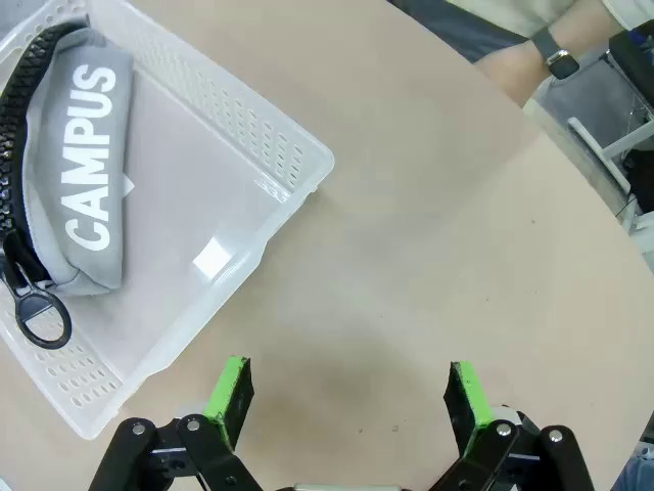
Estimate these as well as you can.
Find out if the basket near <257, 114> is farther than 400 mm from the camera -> No
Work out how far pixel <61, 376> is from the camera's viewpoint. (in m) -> 0.174 m from the camera.
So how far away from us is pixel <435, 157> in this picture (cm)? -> 29.1 cm.
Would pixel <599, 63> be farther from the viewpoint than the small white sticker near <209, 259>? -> Yes
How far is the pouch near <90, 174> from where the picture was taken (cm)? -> Looks like 23.1 cm.
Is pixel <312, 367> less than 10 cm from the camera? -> No
